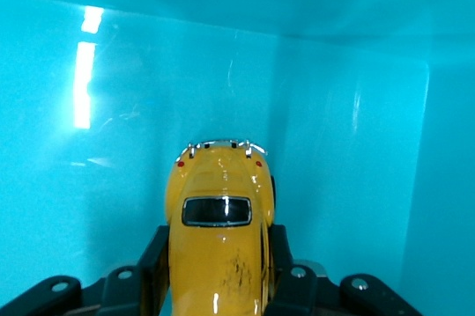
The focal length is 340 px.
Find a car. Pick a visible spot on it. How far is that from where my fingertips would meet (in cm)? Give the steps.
Where the fingertips would meet: at (220, 243), depth ≈ 16.4 cm
Car: at (218, 208), depth ≈ 12.6 cm
Ahead = object depth - fingertip depth = 12.6 - 16.4 = -3.8 cm
Right of the fingertips ≈ 0.2 cm
Down from the fingertips ≈ -2.8 cm
Total distance = sqrt(ahead^2 + right^2 + down^2) = sqrt((-3.8)^2 + 0.2^2 + (-2.8)^2) = 4.7 cm
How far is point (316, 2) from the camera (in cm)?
13.7
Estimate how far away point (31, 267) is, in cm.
17.7
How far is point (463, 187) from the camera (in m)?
0.192
